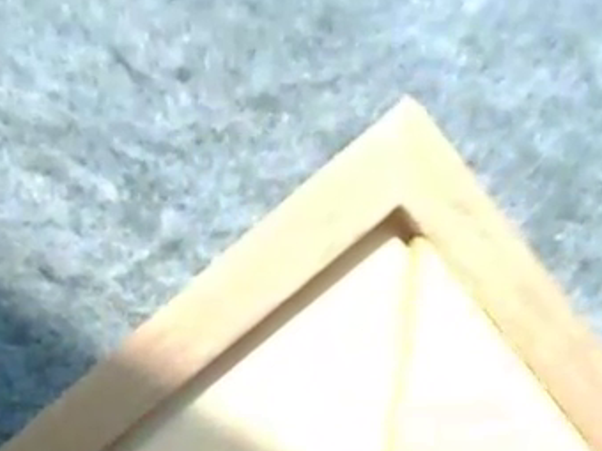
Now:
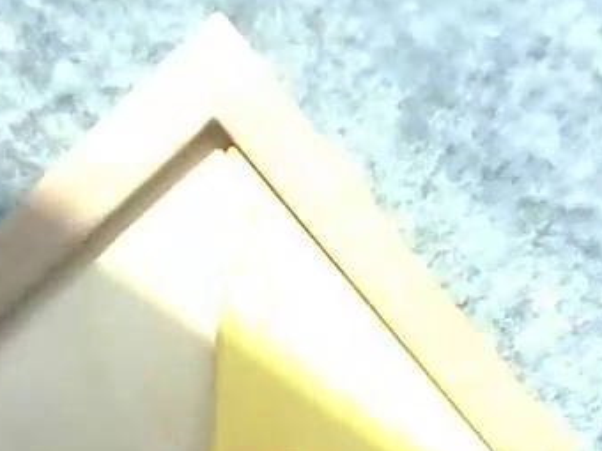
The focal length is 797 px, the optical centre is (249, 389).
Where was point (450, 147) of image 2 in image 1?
[585, 262]
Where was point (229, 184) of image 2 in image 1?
[351, 322]
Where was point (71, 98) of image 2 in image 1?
[179, 244]
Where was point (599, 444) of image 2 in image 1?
out of view
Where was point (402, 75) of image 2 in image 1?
[528, 191]
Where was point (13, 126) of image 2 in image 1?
[119, 277]
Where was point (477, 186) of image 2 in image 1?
out of view
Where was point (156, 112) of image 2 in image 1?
[268, 252]
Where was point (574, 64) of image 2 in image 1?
out of view
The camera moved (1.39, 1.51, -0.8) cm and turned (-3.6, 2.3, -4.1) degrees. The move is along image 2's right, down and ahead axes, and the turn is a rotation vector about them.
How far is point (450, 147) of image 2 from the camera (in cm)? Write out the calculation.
Match in image 1: (585, 262)
Lens distortion: small
With the camera's turn undone = (585, 262) rotated by (3.6, -2.3, 4.1) degrees = (561, 236)
Parallax in x = 561 - 450 = 111 px
Pixels from centre = 561 - 249 = 312 px
Depth = (focal length * move right - pixels from centre * move ahead) / parallax = (797 * 1.39 - 312 * (-0.8)) / 111 = (1107.83 - (-249.6)) / 111 = 1357.43 / 111 = 12.2 cm
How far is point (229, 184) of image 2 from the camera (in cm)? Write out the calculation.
Match in image 1: (351, 322)
Lens distortion: small
With the camera's turn undone = (351, 322) rotated by (3.6, -2.3, 4.1) degrees = (326, 278)
Parallax in x = 326 - 229 = 97 px
Pixels from centre = 326 - 249 = 77 px
Depth = (focal length * move right - pixels from centre * move ahead) / parallax = (797 * 1.39 - 77 * (-0.8)) / 97 = (1107.83 - (-61.6)) / 97 = 1169.43 / 97 = 12.1 cm
